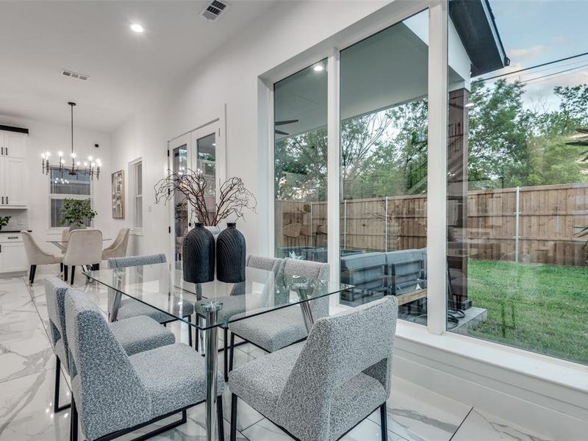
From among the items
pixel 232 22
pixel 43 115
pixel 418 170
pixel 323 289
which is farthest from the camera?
pixel 43 115

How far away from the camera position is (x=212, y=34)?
3.44 meters

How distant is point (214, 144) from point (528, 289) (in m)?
3.38

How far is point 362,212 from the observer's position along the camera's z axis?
8.41ft

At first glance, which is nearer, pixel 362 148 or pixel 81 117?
pixel 362 148

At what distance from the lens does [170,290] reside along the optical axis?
1.77m

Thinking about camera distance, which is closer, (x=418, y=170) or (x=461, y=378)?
(x=461, y=378)

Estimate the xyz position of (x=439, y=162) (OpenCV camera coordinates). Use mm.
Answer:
(952, -377, 2084)

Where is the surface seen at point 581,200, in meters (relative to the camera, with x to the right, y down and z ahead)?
(1.47, -0.10, 1.65)

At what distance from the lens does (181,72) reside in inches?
170

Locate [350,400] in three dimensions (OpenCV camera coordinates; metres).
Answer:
(0.20, 0.65, 1.15)

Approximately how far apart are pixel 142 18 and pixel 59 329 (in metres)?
3.11

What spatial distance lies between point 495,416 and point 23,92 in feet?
22.7

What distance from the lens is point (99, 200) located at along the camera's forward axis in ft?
23.4

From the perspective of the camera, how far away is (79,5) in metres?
2.94

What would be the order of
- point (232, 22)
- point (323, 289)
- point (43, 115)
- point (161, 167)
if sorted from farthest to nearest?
1. point (43, 115)
2. point (161, 167)
3. point (232, 22)
4. point (323, 289)

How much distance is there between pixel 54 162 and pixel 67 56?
3516mm

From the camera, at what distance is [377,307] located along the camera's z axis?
1103 millimetres

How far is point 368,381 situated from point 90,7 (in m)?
3.86

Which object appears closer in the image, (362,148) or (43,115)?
(362,148)

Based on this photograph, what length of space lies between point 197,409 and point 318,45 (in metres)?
2.80

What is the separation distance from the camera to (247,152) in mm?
3330

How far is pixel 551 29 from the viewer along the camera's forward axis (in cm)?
175
